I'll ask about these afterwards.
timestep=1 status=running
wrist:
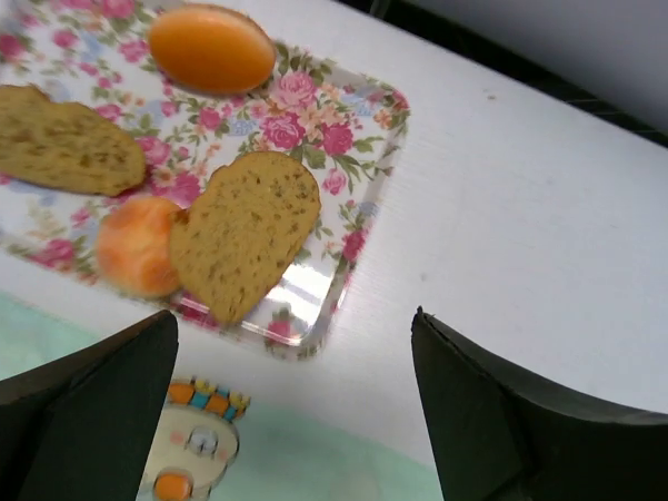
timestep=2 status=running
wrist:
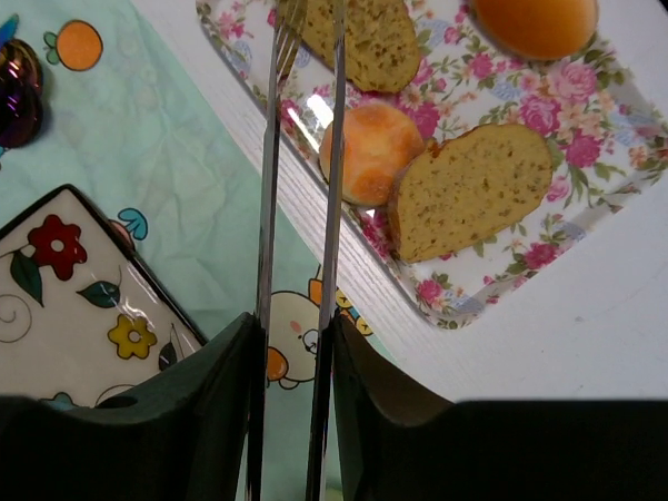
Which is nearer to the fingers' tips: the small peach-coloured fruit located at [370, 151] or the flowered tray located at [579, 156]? small peach-coloured fruit
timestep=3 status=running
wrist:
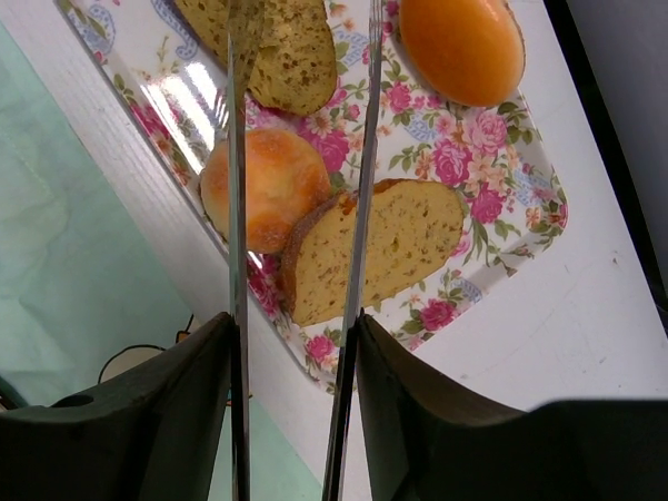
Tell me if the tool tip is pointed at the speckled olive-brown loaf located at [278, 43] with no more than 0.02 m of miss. No
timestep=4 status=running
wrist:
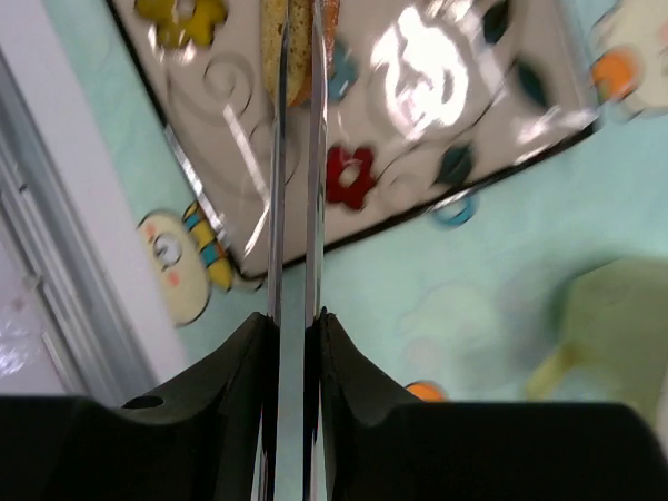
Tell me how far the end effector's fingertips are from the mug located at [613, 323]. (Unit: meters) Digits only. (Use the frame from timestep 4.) 0.142
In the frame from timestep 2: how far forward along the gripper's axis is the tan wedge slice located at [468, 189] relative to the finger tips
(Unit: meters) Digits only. 0.129
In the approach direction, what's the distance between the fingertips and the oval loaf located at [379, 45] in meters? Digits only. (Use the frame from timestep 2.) 0.206
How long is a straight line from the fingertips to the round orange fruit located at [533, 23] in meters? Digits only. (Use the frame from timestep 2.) 0.259
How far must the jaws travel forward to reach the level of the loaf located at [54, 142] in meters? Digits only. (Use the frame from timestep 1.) 0.156
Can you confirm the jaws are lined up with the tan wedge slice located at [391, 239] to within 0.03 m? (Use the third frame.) No
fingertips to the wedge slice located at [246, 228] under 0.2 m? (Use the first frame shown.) Yes
